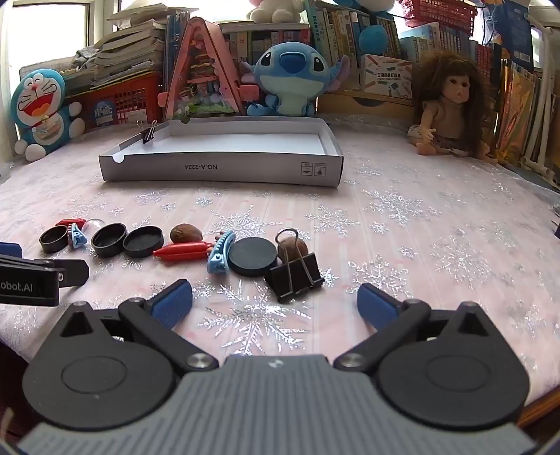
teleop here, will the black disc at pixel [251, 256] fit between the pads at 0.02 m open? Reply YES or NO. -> NO
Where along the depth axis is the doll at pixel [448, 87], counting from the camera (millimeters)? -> 388 mm
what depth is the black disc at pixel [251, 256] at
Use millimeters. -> 173 mm
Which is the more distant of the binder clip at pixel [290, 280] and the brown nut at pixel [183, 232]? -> The brown nut
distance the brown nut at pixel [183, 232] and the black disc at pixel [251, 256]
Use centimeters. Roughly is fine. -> 5 cm
